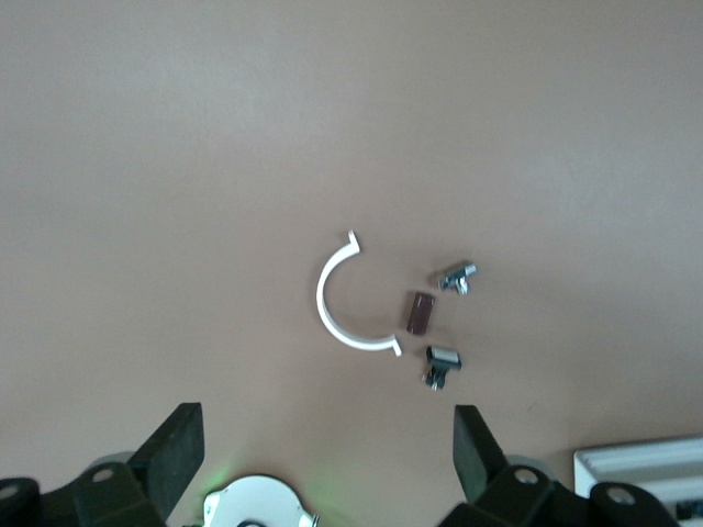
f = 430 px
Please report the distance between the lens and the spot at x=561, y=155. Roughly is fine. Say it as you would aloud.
six hundred millimetres

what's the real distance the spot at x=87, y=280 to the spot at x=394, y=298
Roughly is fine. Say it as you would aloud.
four hundred sixty-nine millimetres

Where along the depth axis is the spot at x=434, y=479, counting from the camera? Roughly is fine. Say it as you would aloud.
seven hundred twenty-three millimetres

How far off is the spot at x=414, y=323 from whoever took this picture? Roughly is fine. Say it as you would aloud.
six hundred thirty-four millimetres

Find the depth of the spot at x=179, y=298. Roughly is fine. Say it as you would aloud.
six hundred fifty millimetres

